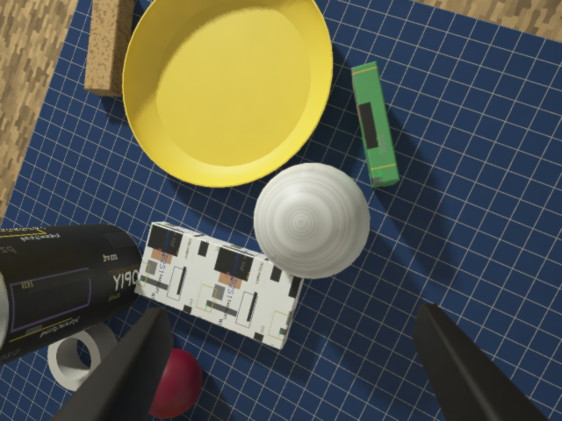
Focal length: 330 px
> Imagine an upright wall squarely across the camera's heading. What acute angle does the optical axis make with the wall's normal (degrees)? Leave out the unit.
76
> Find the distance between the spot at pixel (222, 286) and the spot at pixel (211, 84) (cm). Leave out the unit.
14.4
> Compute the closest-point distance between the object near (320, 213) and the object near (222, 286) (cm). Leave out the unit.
0.6
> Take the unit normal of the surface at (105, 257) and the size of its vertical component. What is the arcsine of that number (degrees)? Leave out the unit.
0
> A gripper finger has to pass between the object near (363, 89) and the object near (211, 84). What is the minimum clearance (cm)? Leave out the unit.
1.2
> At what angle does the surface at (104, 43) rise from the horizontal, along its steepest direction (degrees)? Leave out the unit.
0
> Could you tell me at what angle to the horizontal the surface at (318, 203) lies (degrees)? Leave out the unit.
23
